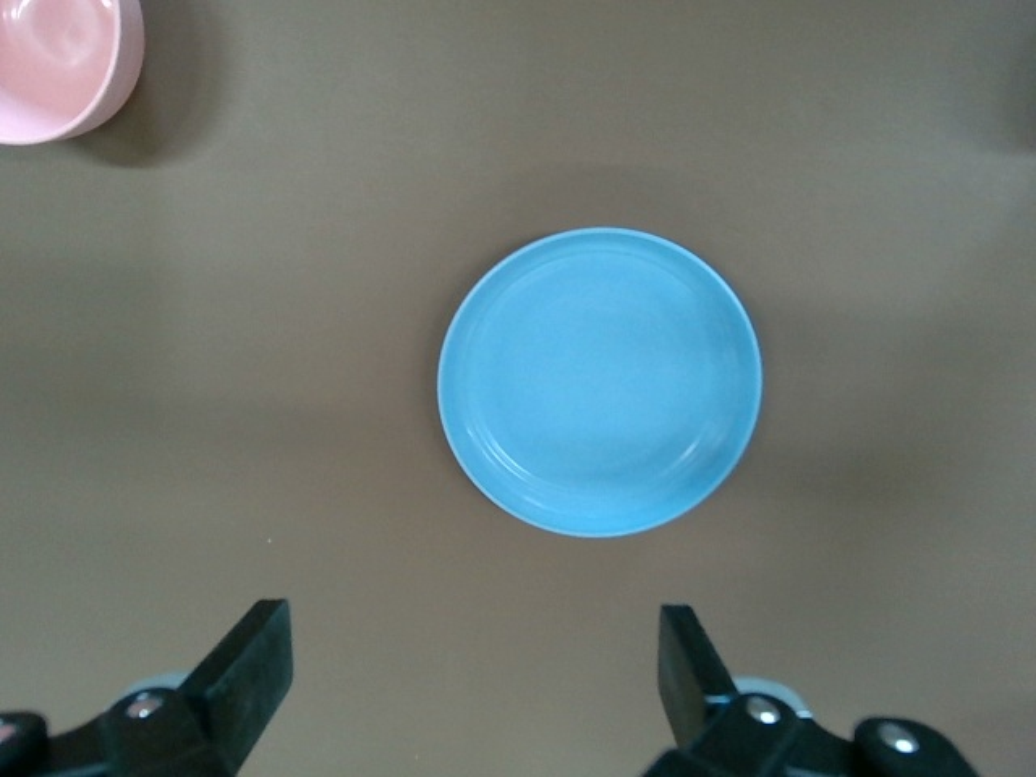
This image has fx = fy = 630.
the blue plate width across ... 0.200 meters
